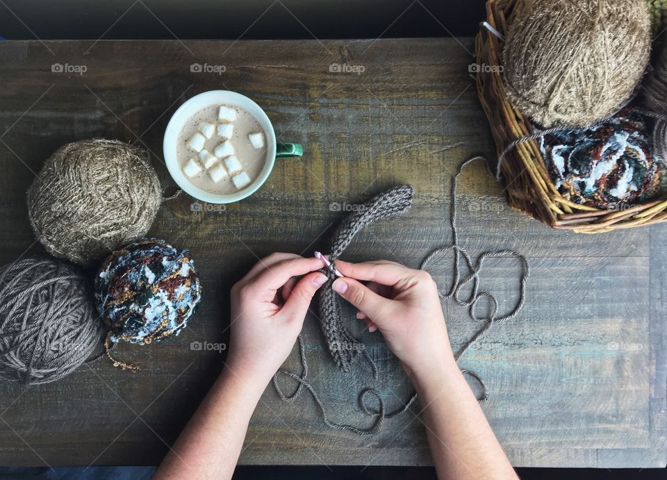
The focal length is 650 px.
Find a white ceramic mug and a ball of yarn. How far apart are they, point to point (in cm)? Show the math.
White ceramic mug: at (231, 101), depth ≈ 65.7 cm
Ball of yarn: at (93, 199), depth ≈ 60.7 cm
Difference in the image plane ≈ 15.9 cm
Depth difference = 65.7 - 60.7 = 5.0 cm
Total distance = sqrt(difference in the image plane^2 + depth difference^2) = sqrt(15.9^2 + 5.0^2) = 16.7 cm
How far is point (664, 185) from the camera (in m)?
0.614
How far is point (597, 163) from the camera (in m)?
0.602
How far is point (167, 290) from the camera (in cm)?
62.2
